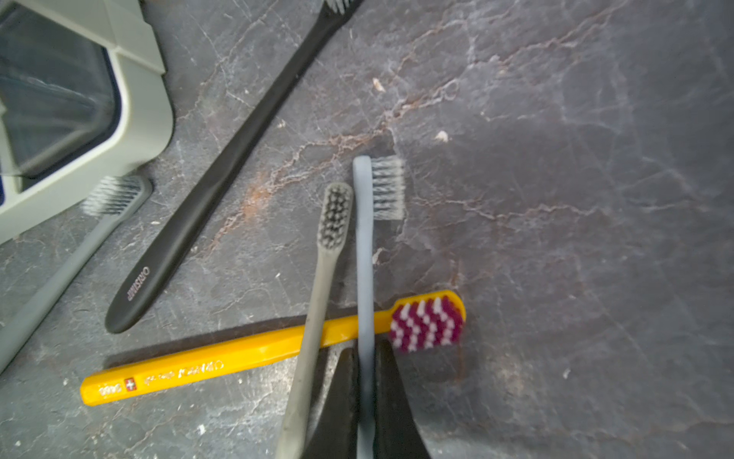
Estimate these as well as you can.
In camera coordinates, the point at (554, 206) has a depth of 9cm.
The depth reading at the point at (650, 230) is 8cm.
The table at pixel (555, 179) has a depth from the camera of 9cm.
